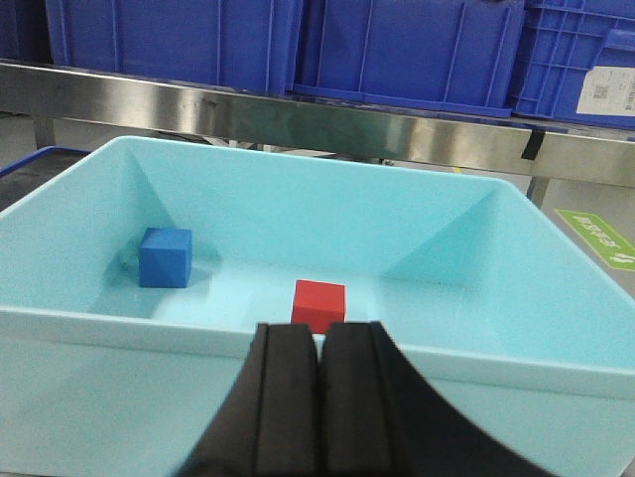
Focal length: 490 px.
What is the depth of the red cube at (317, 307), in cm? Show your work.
True span: about 3.4 cm
Edge pixels: (292, 304), (345, 311)
Span in pixels = sqrt((345 - 292)^2 + (311 - 304)^2) = 53 px
Distance = focal length * true span / span in pixels = 490 * 3.4 / 53 = 31.4 cm
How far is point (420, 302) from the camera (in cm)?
40.1
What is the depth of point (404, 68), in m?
0.78
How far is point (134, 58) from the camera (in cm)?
65.4
